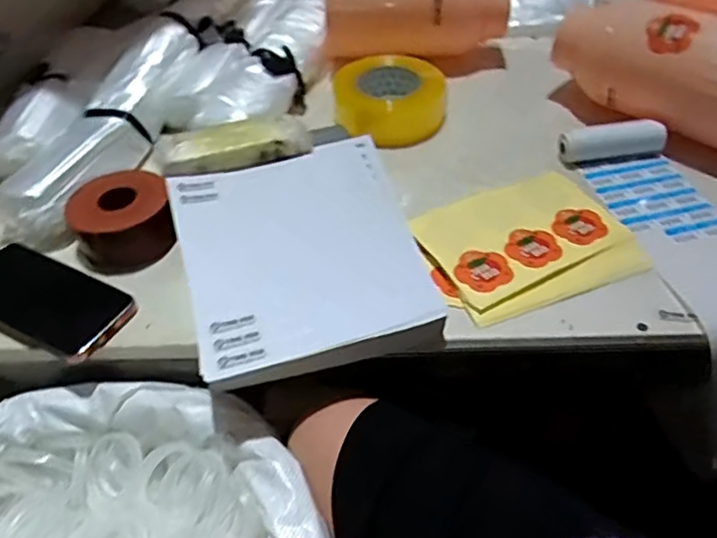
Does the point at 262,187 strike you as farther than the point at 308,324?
Yes

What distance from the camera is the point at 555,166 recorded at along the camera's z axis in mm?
719

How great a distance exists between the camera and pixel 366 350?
515 millimetres

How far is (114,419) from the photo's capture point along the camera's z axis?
56.1cm

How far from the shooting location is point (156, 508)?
52.5 centimetres

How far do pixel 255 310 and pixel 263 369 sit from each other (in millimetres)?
112

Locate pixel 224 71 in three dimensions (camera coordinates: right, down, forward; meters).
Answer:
(-0.161, -0.238, 0.754)

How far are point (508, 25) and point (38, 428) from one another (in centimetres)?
77.0

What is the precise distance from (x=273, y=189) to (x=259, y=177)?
21 mm

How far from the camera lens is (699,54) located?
0.638 metres

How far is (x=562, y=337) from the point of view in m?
0.537

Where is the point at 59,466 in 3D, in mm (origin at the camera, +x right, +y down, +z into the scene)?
(-263, 175, 564)

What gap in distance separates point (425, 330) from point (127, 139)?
1.395 ft

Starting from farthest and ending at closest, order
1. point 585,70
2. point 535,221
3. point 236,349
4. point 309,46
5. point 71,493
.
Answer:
point 309,46 > point 585,70 > point 535,221 > point 71,493 > point 236,349

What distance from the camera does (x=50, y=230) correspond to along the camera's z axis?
0.629 metres

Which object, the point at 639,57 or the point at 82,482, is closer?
the point at 82,482

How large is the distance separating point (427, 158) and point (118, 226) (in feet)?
1.089

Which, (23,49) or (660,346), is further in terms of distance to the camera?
(23,49)

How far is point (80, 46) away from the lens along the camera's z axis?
0.918m

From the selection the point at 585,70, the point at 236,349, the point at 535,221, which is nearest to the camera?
the point at 236,349

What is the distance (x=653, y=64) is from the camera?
2.178 feet

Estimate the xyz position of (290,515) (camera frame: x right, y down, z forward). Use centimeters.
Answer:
(-5.2, 18.9, 47.6)

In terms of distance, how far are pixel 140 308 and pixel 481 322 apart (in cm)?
31.1
